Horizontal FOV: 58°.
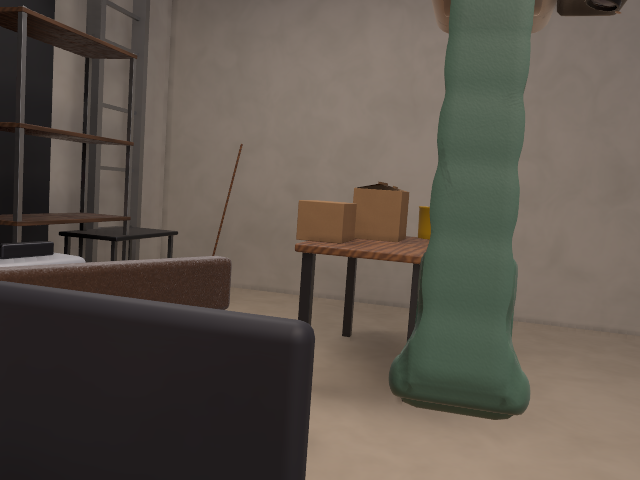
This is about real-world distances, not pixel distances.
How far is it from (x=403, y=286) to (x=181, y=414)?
487.5cm

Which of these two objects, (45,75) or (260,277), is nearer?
(45,75)

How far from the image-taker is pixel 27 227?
13.546ft

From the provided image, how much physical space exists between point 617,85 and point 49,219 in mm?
4467

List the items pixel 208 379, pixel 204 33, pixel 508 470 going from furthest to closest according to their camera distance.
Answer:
pixel 204 33 > pixel 508 470 > pixel 208 379

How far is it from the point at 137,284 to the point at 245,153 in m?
3.583

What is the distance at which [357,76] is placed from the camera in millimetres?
5400

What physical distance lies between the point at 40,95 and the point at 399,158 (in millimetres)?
3007

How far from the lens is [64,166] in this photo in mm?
4554

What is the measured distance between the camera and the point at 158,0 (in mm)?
5611

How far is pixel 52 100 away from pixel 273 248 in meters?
2.366

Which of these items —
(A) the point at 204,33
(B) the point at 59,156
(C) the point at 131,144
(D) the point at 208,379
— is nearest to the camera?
(D) the point at 208,379

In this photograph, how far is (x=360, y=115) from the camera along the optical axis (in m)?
5.416

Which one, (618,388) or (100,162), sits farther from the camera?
(100,162)

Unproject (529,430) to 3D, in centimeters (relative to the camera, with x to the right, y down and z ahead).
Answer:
(97.3, 88.5, 268.2)

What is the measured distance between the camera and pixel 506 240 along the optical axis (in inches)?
5.76

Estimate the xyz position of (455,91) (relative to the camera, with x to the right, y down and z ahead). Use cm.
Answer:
(3.7, -4.1, 15.8)

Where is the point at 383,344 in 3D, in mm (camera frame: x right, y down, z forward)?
(445, 732, 4042)

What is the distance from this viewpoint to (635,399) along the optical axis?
3.233 metres

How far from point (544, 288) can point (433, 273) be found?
5322mm

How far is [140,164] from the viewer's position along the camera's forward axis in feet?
16.703

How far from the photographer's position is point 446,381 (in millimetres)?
143

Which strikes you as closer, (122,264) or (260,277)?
(122,264)
